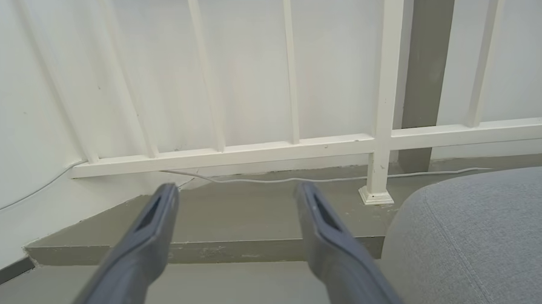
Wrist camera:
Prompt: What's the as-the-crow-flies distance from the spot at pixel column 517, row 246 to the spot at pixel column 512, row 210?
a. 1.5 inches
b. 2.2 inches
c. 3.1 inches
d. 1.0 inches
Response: b.

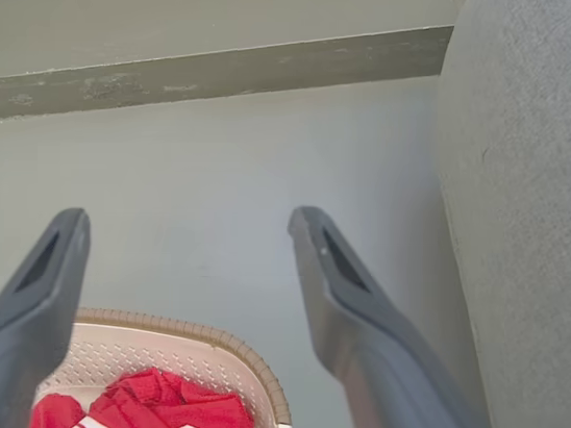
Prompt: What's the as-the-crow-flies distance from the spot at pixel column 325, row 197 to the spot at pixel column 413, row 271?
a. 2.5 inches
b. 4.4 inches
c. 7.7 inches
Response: b.

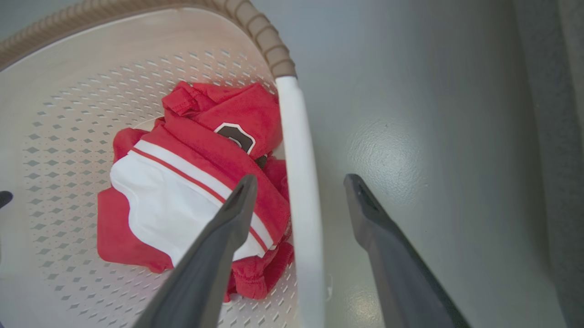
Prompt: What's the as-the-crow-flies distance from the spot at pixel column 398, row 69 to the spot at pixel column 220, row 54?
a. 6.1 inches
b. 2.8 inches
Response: a.

